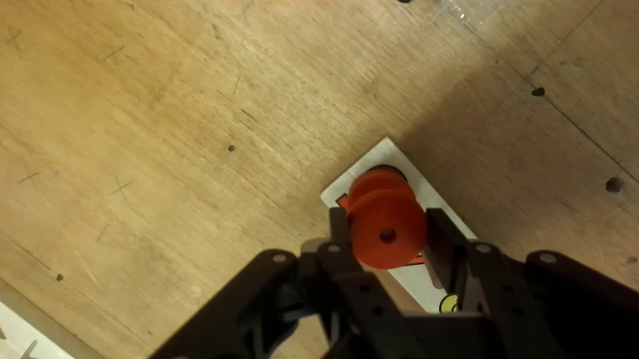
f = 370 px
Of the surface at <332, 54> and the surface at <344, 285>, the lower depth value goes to the surface at <344, 285>.
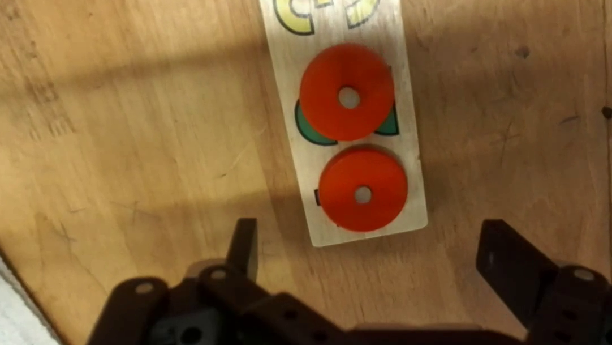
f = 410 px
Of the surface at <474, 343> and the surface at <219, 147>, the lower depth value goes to the surface at <474, 343>.
